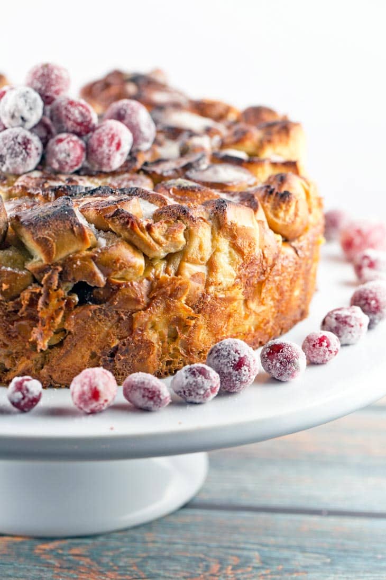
How far is the sugared cranberry at 233,364 from me, looking through this camera in inches? Just the number.
Answer:
14.6
how about point 153,330, is it farther than 7 inches from the camera
Return a boolean.
Answer:
True
Distance of point 141,482 from the lens in inches? Just the number.
Answer:
17.3
Depth reading at point 51,360 in inches? Just the number.
Answer:
14.9
How far is point 255,338 from me, looking through this camera in inches? Just the number.
Answer:
16.5
